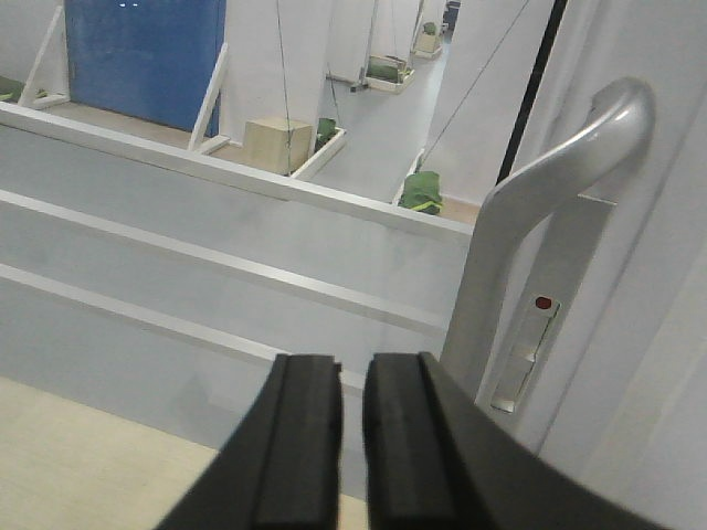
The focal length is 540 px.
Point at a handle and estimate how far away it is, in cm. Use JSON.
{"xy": [616, 133], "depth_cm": 24.5}
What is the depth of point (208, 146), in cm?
37.1
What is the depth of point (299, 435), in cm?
8.7
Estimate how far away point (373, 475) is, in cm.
8.2
